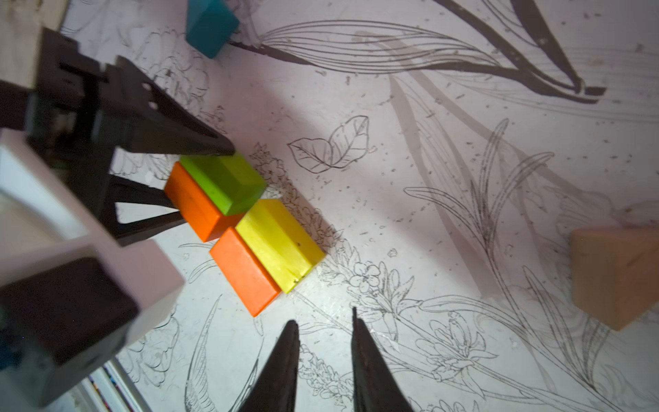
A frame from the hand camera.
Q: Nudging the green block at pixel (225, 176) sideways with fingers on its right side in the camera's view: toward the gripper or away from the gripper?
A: away from the gripper
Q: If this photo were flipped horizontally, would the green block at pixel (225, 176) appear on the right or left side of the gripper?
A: right
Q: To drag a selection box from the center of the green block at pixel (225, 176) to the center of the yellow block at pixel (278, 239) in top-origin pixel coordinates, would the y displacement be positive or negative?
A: positive
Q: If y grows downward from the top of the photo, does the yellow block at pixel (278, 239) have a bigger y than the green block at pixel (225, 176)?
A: yes
